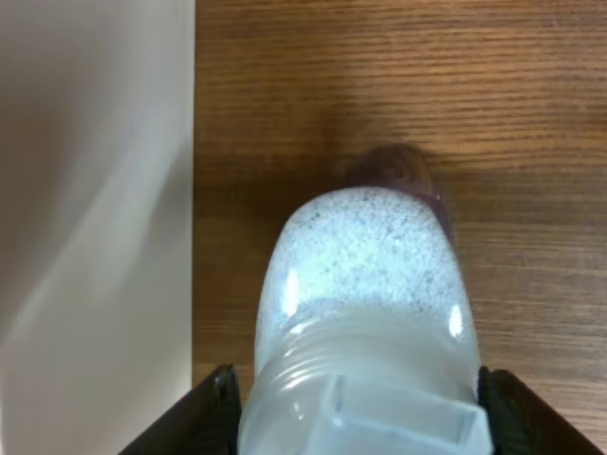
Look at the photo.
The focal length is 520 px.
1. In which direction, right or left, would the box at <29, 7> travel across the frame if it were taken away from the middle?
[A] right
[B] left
B
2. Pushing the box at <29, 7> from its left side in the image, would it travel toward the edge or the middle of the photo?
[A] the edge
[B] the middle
B
